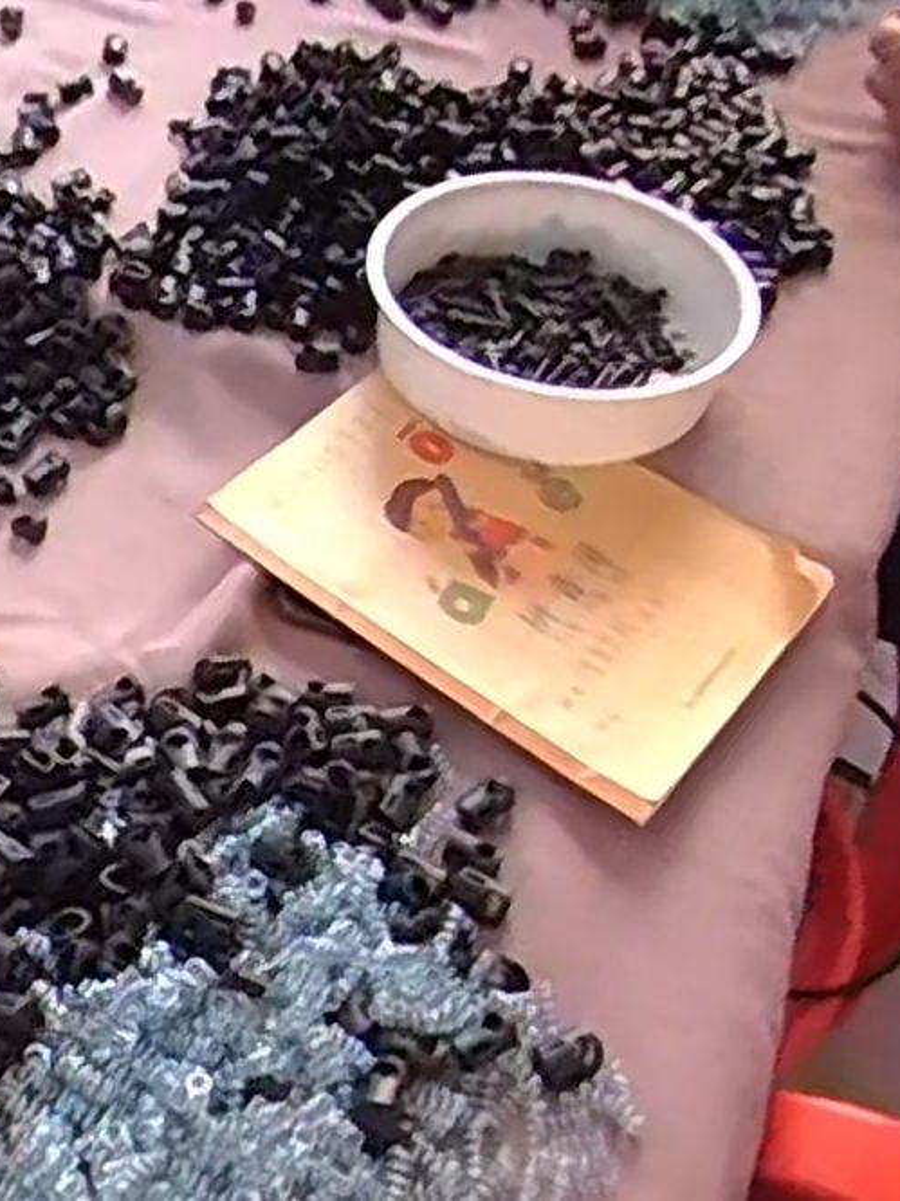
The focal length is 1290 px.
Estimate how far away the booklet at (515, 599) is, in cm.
50.9
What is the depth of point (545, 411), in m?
0.549
